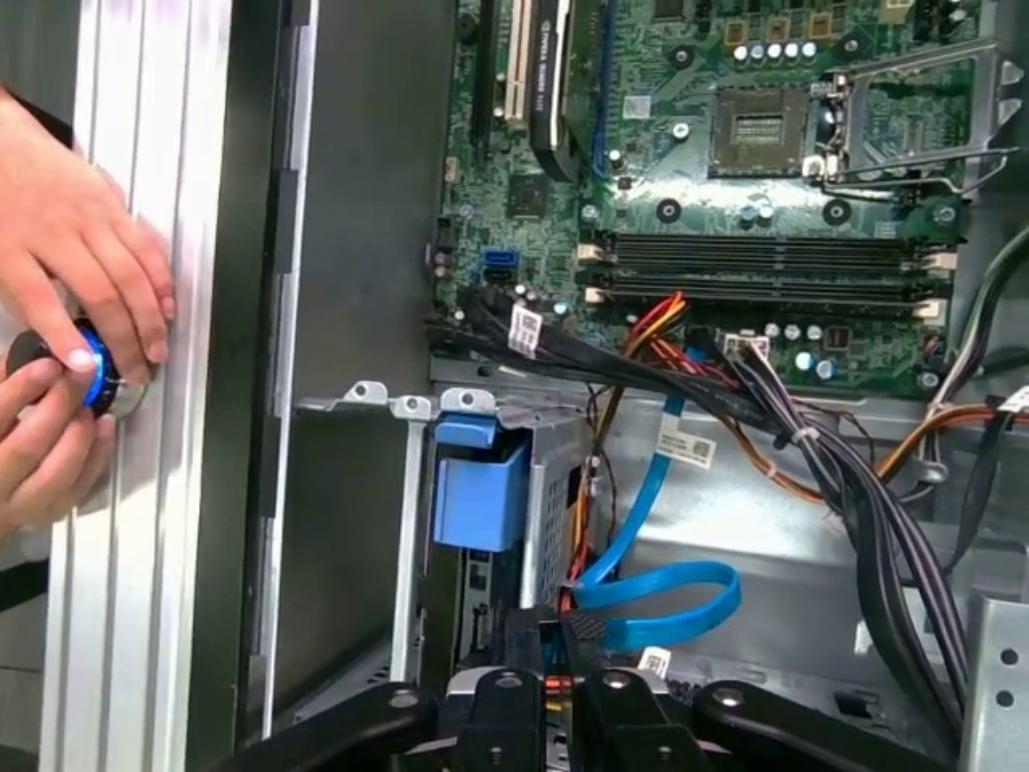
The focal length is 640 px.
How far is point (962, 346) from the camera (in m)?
0.269
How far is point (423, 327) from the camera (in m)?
0.332
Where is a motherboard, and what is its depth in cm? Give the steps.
Pixel: (774, 161)
Opposite edges: (444, 188), (966, 199)
Span in the image = sqrt((966 - 444)**2 + (199 - 188)**2) = 522 px
Real span ~ 24.4 cm
Depth = focal length * real span / span in the image = 640 * 24.4 / 522 = 29.9 cm
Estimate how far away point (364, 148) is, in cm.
25.1
